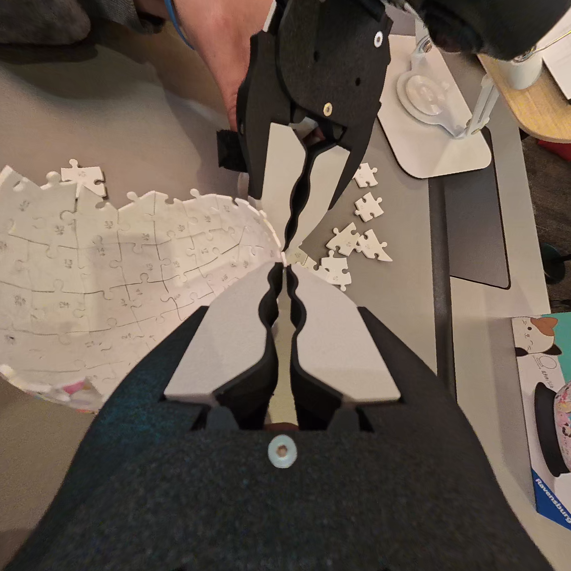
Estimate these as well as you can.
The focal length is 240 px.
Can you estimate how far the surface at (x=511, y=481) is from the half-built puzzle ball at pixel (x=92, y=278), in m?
0.398 meters

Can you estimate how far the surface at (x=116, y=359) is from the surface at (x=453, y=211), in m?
0.373 meters

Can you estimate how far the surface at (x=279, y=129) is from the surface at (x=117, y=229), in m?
0.114 meters

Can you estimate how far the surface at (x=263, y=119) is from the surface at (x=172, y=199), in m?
0.123 meters

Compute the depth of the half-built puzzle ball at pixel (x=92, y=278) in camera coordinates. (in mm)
142 millimeters

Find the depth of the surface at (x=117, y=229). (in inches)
5.9 inches

